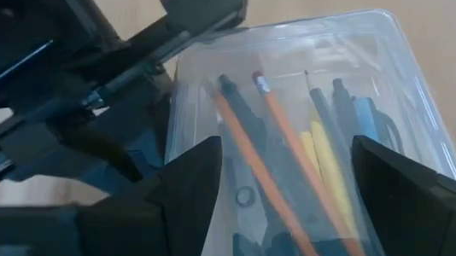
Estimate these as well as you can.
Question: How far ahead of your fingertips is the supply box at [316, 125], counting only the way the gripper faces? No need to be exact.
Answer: It's 0.05 metres.

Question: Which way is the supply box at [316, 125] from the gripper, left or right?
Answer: I'd say right.

